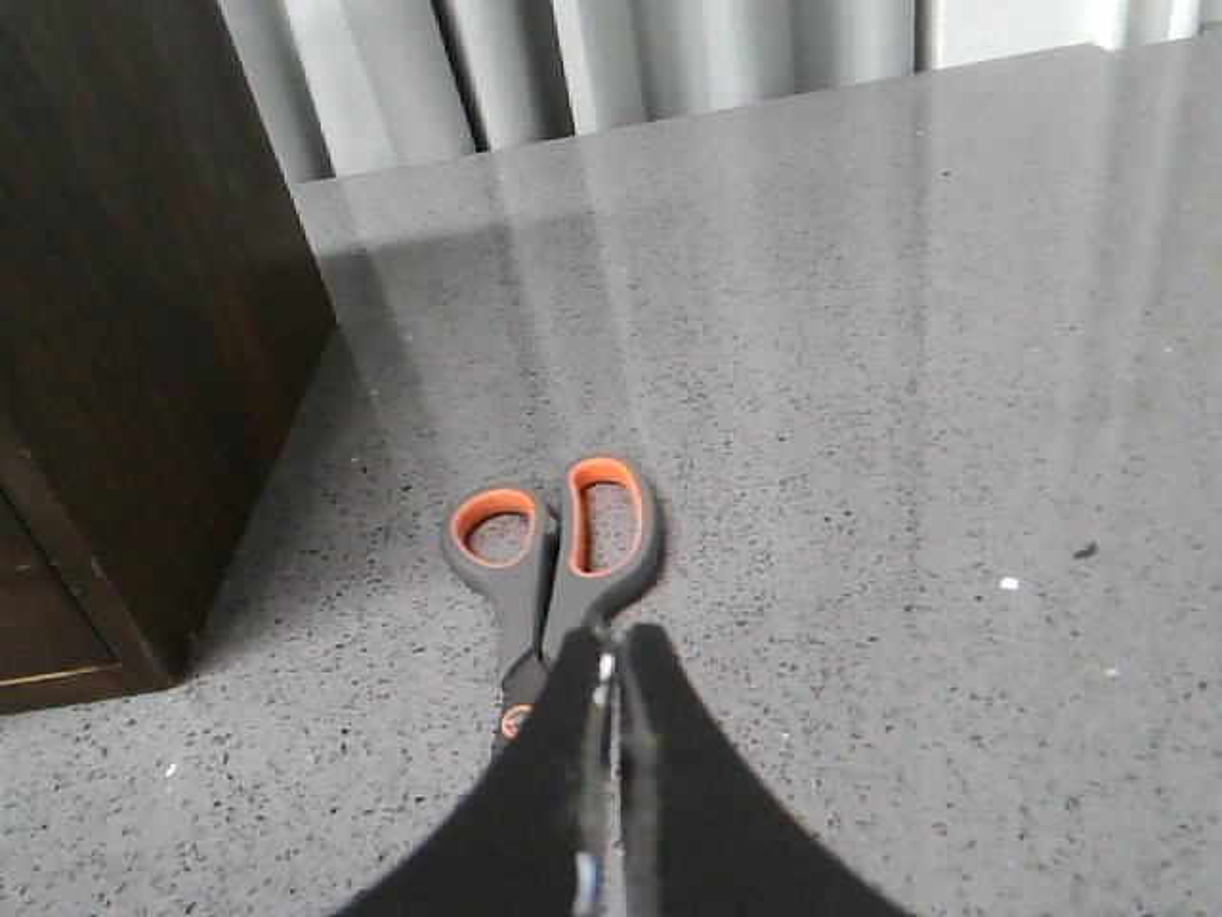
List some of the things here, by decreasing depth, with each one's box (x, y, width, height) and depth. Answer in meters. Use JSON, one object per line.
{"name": "dark brown wooden box", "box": [0, 0, 334, 711], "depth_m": 0.328}
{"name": "gray orange scissors", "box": [441, 455, 222, 294], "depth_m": 0.305}

